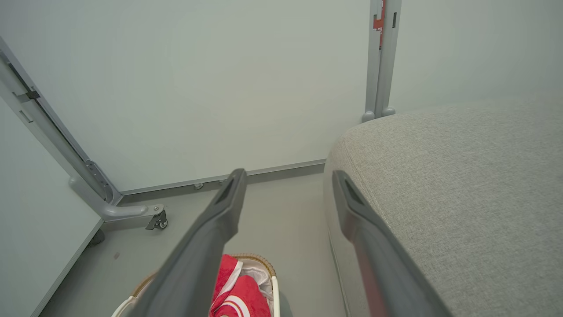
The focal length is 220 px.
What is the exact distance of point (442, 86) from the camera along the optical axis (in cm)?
64.9

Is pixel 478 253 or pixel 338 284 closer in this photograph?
pixel 478 253

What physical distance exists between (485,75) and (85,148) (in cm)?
131.3

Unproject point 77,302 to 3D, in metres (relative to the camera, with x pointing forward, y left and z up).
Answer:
(0.572, 0.575, -0.408)

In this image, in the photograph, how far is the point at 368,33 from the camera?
22.30 inches

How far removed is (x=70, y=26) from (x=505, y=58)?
3.952ft

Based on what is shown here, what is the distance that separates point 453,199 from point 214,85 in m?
0.604

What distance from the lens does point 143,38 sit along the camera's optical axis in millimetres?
541

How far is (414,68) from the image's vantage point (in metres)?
0.618

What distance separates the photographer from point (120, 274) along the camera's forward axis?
2.064 ft

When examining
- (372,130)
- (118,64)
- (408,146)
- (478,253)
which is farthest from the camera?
(118,64)

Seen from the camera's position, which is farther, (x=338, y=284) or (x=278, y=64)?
(x=278, y=64)

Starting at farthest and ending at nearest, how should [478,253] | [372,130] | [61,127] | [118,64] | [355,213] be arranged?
[61,127], [118,64], [372,130], [478,253], [355,213]

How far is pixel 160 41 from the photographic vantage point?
0.550m

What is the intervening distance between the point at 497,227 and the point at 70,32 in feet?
2.934

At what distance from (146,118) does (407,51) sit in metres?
0.799

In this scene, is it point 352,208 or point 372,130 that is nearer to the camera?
point 352,208

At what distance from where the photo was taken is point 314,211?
0.694 metres

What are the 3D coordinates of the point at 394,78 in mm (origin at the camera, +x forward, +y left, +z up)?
(634, -338, 237)

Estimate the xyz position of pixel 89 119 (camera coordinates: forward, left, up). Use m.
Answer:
(0.656, 0.603, 0.122)

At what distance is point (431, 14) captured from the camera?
542 mm

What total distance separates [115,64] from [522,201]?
843 mm

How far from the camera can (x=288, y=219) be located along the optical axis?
68.3 cm
